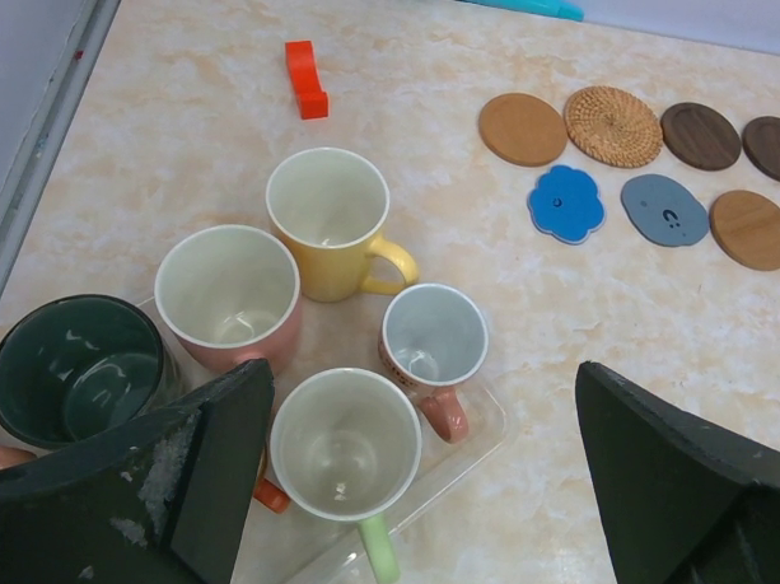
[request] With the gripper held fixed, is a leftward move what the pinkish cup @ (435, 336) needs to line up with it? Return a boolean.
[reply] true
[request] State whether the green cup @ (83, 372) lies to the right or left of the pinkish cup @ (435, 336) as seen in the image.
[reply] left
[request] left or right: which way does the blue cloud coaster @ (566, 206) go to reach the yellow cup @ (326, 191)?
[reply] left
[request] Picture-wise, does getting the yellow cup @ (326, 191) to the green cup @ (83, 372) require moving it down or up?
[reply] down
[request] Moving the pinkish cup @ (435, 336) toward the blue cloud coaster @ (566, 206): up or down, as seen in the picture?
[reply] up
